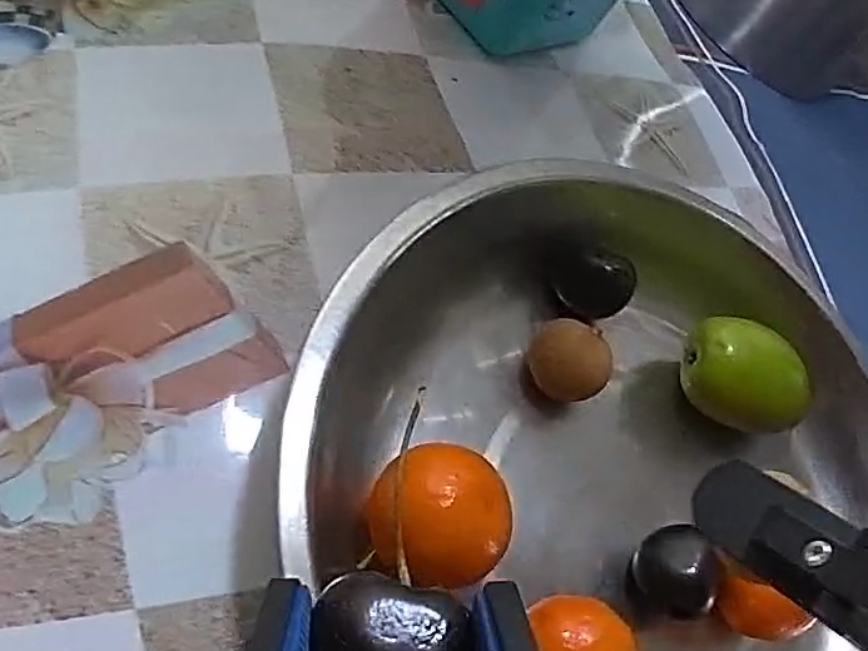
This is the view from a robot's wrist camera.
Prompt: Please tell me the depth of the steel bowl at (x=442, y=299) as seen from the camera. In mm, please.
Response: approx. 221 mm

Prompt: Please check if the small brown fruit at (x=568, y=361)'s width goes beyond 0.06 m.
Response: no

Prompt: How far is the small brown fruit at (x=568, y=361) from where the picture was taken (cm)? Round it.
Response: approx. 22 cm

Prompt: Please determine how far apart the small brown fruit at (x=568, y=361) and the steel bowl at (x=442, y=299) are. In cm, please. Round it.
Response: approx. 4 cm

